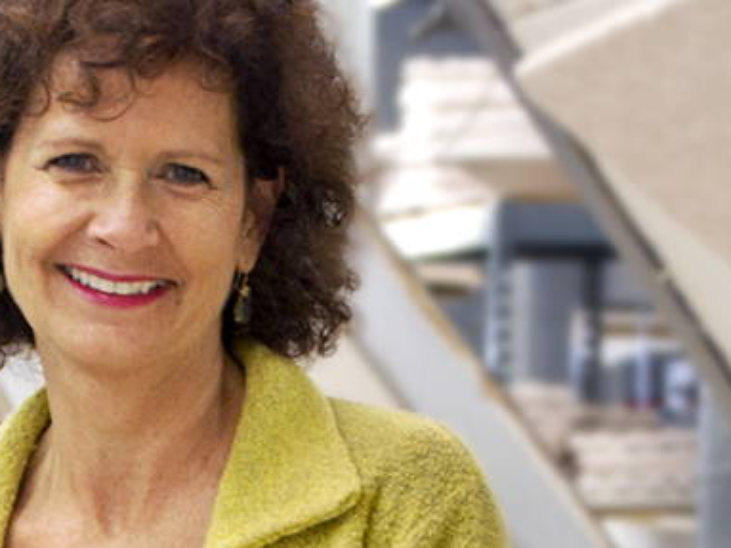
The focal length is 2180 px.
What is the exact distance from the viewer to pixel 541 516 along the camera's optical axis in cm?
247

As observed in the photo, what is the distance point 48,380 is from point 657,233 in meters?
0.62

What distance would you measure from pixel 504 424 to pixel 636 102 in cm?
128

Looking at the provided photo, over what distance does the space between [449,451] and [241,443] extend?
139 mm

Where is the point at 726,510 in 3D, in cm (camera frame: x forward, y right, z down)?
(407, 66, 43)

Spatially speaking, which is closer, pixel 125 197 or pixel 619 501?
pixel 125 197

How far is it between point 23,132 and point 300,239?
0.23m

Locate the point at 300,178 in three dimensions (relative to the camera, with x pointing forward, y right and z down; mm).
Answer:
(1507, -45, -66)

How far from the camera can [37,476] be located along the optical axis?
1555mm

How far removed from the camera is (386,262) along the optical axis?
2.54 m

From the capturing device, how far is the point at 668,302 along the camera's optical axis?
6.50 ft

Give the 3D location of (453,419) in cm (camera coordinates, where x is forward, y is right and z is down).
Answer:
(252, 10, 17)

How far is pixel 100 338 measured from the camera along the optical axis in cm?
141

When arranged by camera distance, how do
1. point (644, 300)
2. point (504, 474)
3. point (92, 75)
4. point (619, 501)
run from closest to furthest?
point (92, 75)
point (504, 474)
point (619, 501)
point (644, 300)

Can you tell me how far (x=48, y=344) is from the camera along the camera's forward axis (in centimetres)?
146

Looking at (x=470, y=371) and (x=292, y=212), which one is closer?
(x=292, y=212)

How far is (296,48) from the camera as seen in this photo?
4.78 feet

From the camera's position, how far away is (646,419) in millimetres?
4417

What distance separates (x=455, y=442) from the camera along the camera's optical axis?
4.77 feet

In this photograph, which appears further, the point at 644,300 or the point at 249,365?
the point at 644,300

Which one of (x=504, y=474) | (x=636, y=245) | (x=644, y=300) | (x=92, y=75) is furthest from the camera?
(x=644, y=300)

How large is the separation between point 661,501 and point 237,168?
294cm

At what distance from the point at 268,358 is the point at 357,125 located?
0.59 ft
